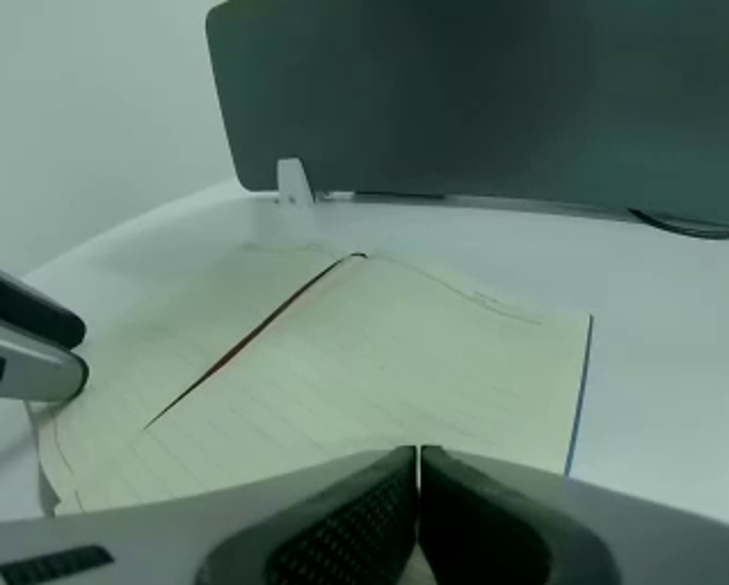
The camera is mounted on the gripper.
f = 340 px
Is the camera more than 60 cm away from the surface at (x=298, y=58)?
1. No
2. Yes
1. No
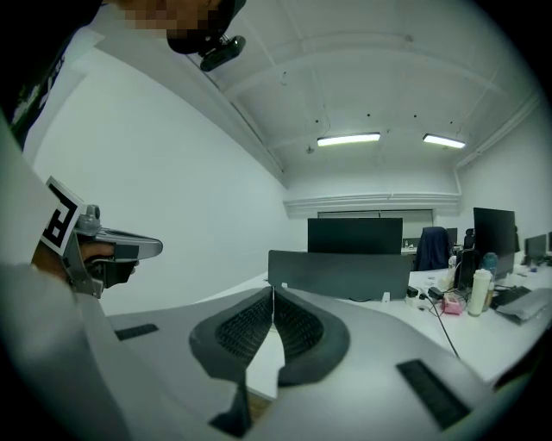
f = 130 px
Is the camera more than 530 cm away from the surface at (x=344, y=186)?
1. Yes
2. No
2. No
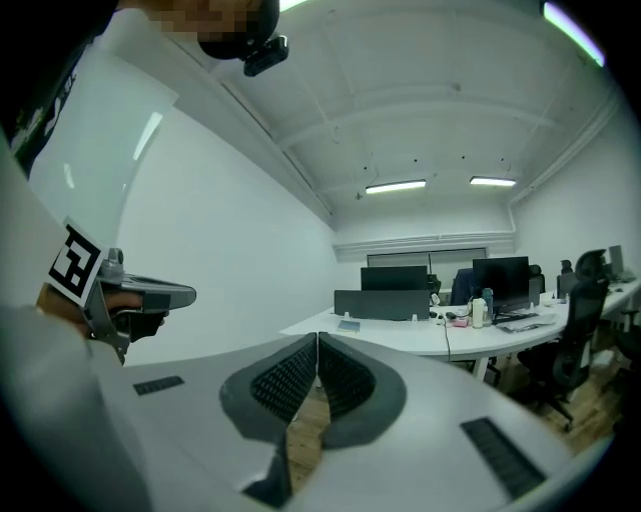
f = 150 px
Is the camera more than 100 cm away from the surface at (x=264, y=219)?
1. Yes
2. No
1. Yes
